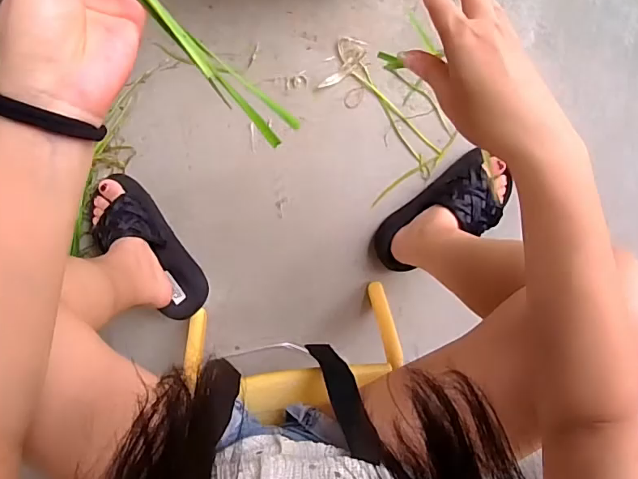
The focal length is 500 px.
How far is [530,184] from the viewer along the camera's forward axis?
0.849 ft

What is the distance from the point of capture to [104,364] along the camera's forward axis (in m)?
0.37

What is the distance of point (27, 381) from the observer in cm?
22.8

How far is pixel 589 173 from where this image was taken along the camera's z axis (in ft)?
0.84

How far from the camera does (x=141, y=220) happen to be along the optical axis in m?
0.68

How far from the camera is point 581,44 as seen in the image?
732mm

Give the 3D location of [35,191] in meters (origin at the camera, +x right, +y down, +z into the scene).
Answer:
(-0.125, -0.022, 0.195)

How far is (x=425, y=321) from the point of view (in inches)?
32.05

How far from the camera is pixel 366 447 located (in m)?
0.41

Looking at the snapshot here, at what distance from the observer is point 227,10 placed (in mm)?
678
